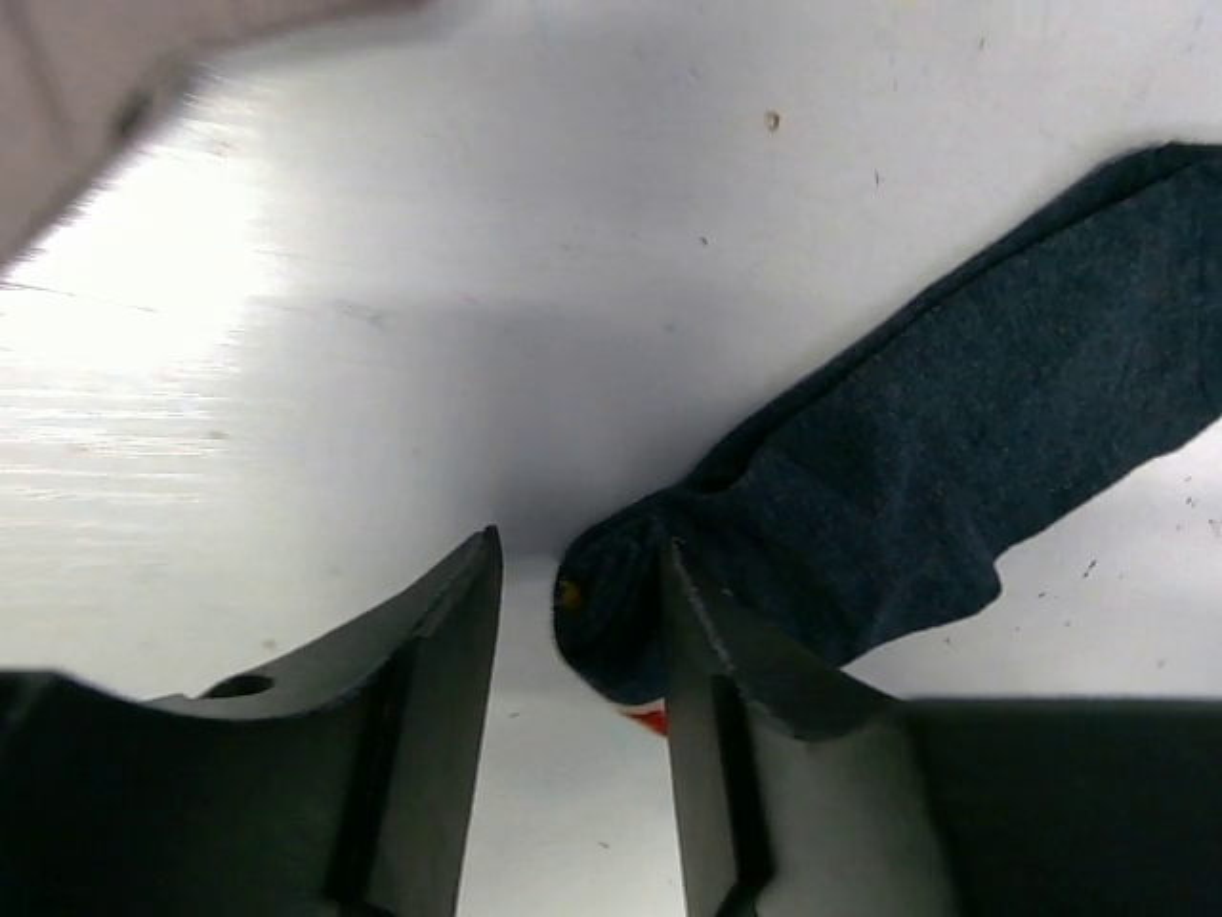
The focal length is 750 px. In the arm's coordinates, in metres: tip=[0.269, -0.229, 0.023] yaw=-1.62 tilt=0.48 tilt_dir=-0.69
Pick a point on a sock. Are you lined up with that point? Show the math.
Sock: pixel (854, 514)
Spot straight below the gripper: (563, 517)
Gap right in the image ≈ 0.065 m
Gap up in the image ≈ -0.005 m
Image right, in the arm's axes = (cos(yaw), sin(yaw)) = (cos(-1.62), sin(-1.62)) = (-0.049, -0.999)
Image up, in the arm's axes = (-sin(yaw), cos(yaw)) = (0.999, -0.049)
Move = gap right × image right + gap up × image up = 0.065 × (-0.049, -0.999) + (-0.005) × (0.999, -0.049) = (-0.008, -0.065) m
New position = tip + move = (0.269, -0.229) + (-0.008, -0.065) = (0.261, -0.294) m
Distance to move = √((-0.008)² + (-0.065)²) = 0.065 m
Lined up (within 0.02 m)? 0.065 ≥ 0.02, so no
